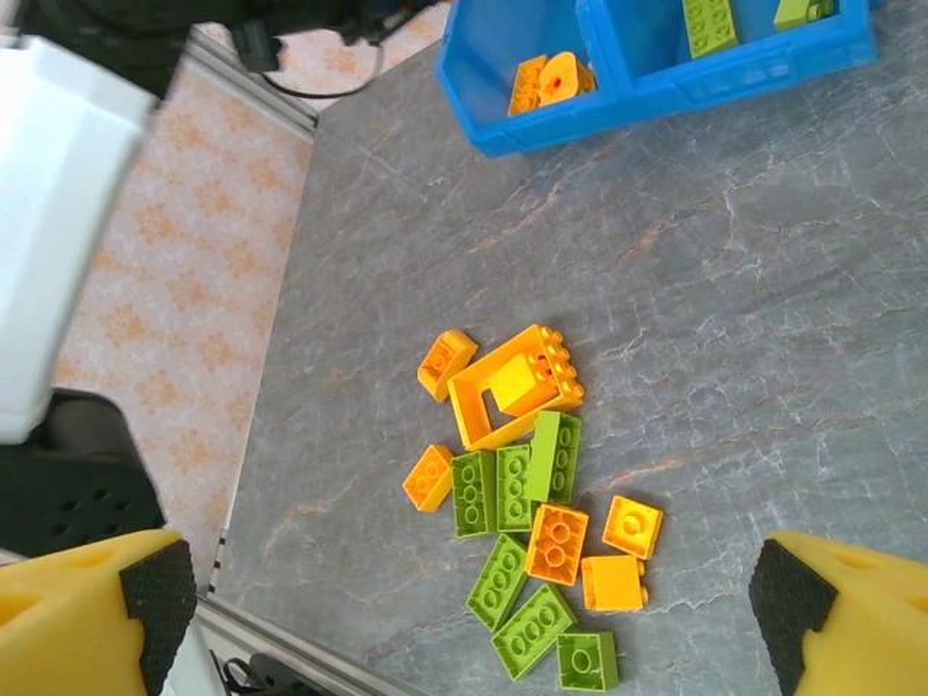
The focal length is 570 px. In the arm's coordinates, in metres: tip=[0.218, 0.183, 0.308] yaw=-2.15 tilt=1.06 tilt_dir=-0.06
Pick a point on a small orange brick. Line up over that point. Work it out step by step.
Small orange brick: pixel (632, 525)
Where the gripper would land: (843, 572)
Error right in the image ≈ -0.112 m
Error up in the image ≈ 0.030 m
Image right, in the arm's axes = (cos(yaw), sin(yaw)) = (cos(-2.15), sin(-2.15)) = (-0.547, -0.837)
Image up, in the arm's axes = (-sin(yaw), cos(yaw)) = (0.837, -0.547)
Move = error right × image right + error up × image up = -0.112 × (-0.547, -0.837) + 0.030 × (0.837, -0.547) = (0.086, 0.077) m
New position = tip + move = (0.218, 0.183) + (0.086, 0.077) = (0.304, 0.260) m
Distance to move = √(0.086² + 0.077²) = 0.115 m
Already lined up (within 0.02 m)? 0.115 ≥ 0.02, so no
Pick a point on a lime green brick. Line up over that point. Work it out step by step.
Lime green brick: pixel (503, 576)
Where the gripper would land: (843, 572)
Error right in the image ≈ -0.215 m
Error up in the image ≈ 0.000 m
Image right, in the arm's axes = (cos(yaw), sin(yaw)) = (cos(-2.15), sin(-2.15)) = (-0.547, -0.837)
Image up, in the arm's axes = (-sin(yaw), cos(yaw)) = (0.837, -0.547)
Move = error right × image right + error up × image up = -0.215 × (-0.547, -0.837) + 0.000 × (0.837, -0.547) = (0.118, 0.180) m
New position = tip + move = (0.218, 0.183) + (0.118, 0.180) = (0.336, 0.363) m
Distance to move = √(0.118² + 0.180²) = 0.215 m
Already lined up (within 0.02 m)? 0.215 ≥ 0.02, so no
